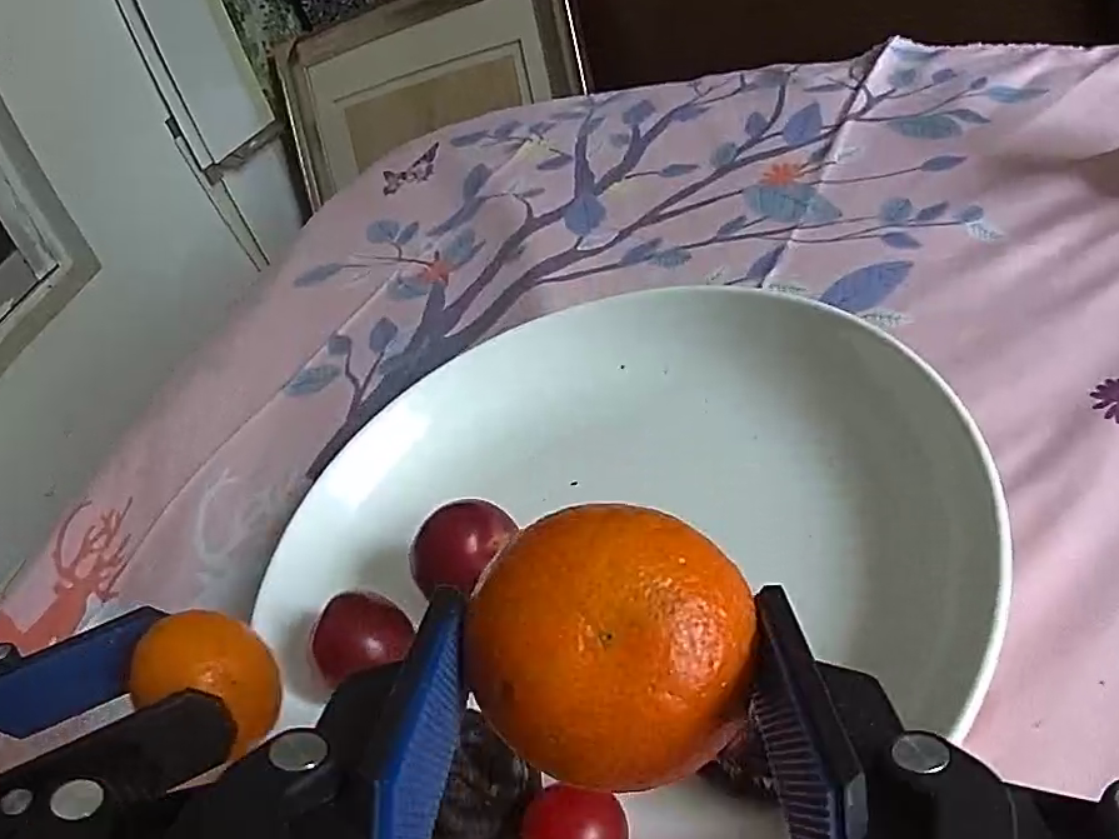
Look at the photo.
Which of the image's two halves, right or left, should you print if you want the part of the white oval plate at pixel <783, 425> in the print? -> right
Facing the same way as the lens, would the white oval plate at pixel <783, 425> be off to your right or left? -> right
